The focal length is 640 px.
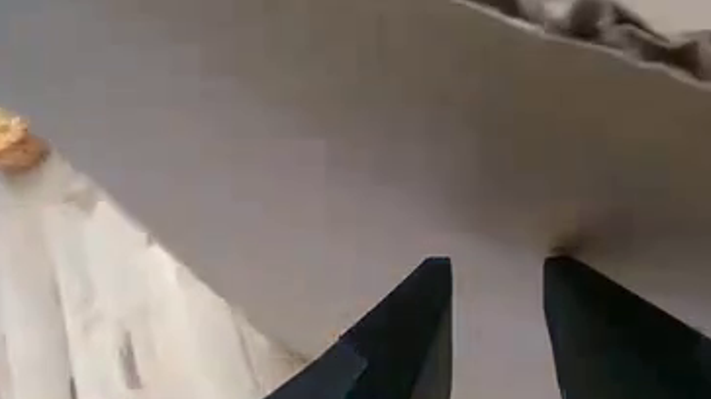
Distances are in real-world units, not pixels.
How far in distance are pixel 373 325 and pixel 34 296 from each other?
526mm

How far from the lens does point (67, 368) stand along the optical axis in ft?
1.633

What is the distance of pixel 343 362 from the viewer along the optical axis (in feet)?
0.226

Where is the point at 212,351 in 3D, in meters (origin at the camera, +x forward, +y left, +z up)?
(0.478, 0.100, -0.109)

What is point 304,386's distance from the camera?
65 mm

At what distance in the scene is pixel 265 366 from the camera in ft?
1.517

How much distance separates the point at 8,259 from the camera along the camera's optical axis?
560 mm

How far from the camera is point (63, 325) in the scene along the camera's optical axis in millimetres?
517

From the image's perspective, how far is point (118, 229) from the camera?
0.550m

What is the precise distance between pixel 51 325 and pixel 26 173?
15.8 centimetres

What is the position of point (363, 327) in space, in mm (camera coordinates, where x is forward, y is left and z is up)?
(77, -1, -15)

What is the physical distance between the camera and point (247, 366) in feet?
1.528

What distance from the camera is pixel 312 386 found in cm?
6.4

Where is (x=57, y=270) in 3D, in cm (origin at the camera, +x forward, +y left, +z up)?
(54.3, 23.3, -5.6)

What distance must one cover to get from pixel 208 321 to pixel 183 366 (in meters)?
0.035

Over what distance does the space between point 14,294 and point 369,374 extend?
1.799 feet
